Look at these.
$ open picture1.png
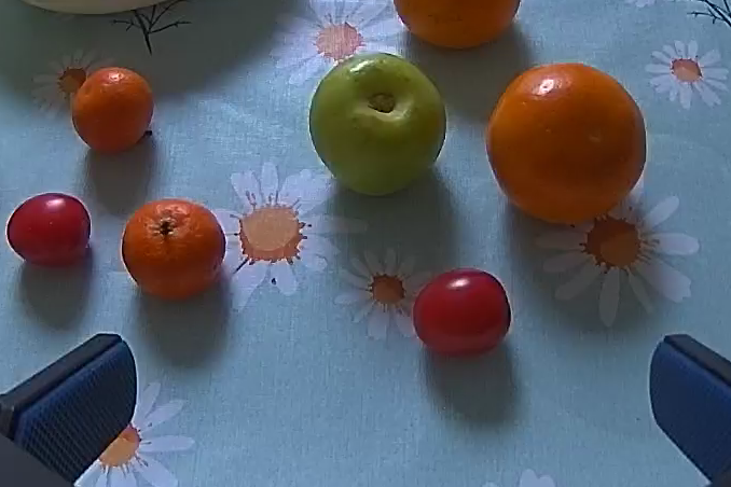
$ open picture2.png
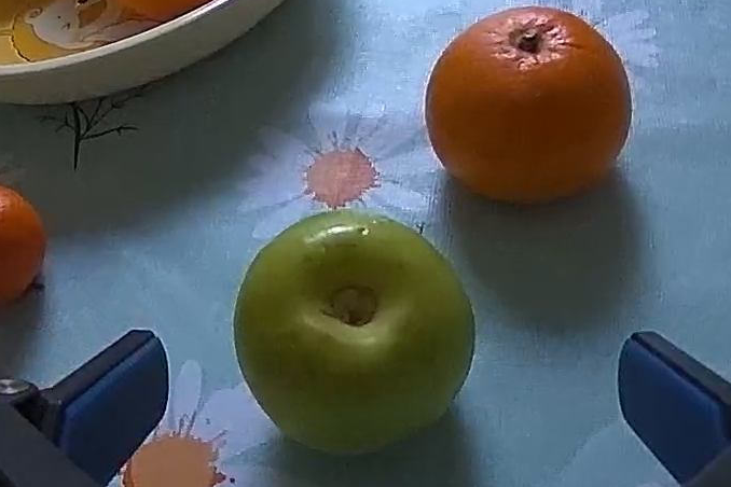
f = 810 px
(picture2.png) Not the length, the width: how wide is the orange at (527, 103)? around 57 mm
